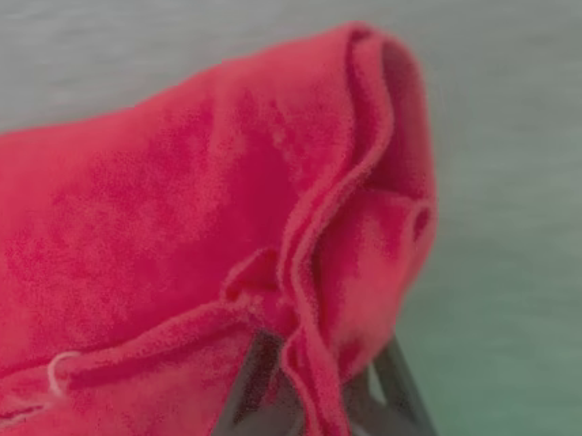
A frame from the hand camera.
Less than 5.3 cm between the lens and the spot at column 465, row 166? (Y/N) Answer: N.
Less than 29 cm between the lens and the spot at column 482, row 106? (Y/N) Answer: Y.
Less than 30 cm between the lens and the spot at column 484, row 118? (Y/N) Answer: Y.
